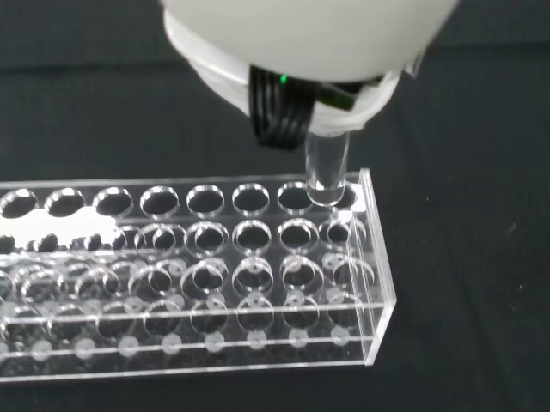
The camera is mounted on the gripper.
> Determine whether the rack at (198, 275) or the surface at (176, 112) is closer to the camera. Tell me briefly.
The rack at (198, 275), I think.
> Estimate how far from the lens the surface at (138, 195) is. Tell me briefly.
Roughly 362 mm.
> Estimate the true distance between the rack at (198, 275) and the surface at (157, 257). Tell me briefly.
Around 29 mm, point to point.
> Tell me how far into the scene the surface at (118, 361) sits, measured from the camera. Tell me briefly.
Roughly 292 mm.
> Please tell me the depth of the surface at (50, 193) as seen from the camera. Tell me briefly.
About 357 mm from the camera.
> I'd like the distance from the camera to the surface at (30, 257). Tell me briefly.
329 mm.
